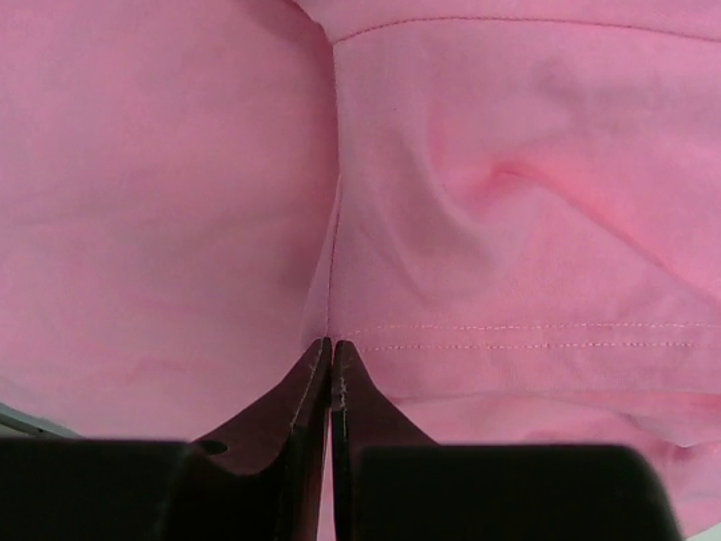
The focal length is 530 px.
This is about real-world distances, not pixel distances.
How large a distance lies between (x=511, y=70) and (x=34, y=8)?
0.484ft

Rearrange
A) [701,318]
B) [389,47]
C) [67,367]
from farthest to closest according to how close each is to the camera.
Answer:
[67,367]
[701,318]
[389,47]

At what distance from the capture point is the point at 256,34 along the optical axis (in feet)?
0.526

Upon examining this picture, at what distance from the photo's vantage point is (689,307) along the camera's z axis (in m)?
0.176

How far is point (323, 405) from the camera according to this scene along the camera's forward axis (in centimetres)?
10.4

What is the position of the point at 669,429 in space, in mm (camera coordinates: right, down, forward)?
(113, 58, 188)

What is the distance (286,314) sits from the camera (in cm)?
19.8

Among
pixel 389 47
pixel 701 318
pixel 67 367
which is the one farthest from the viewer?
pixel 67 367

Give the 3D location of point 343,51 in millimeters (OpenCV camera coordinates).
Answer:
(-5, -63, 154)

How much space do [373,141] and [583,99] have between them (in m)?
0.062

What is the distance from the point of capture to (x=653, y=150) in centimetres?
16.0

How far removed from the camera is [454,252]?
6.68 inches

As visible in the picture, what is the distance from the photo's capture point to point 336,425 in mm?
88

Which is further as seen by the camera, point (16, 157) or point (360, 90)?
point (16, 157)

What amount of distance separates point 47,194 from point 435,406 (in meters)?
0.164

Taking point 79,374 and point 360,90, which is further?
point 79,374

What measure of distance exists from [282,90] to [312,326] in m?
0.081

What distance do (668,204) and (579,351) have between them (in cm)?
5.5

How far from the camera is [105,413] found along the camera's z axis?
0.228m

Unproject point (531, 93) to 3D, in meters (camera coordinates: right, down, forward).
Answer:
(0.050, -0.051, 0.155)

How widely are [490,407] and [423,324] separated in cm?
4.8

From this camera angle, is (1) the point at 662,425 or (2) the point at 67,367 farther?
(2) the point at 67,367

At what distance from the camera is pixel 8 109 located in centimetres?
17.8
